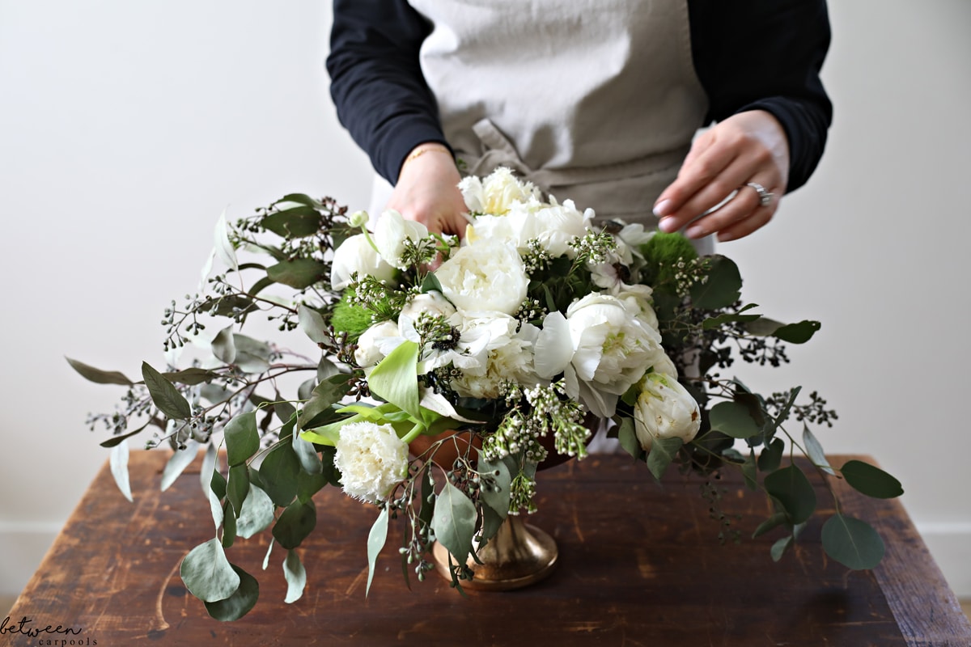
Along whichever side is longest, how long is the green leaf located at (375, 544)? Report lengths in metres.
About 0.070 m, I think.
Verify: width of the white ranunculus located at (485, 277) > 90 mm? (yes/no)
no
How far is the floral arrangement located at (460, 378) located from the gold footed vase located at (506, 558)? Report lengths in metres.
roughly 0.275 m
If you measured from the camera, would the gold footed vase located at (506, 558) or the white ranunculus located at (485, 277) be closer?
I'd say the white ranunculus.
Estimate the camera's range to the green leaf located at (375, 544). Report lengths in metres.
0.887 m.
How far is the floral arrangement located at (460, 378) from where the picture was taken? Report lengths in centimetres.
Maybe 86.6 cm.
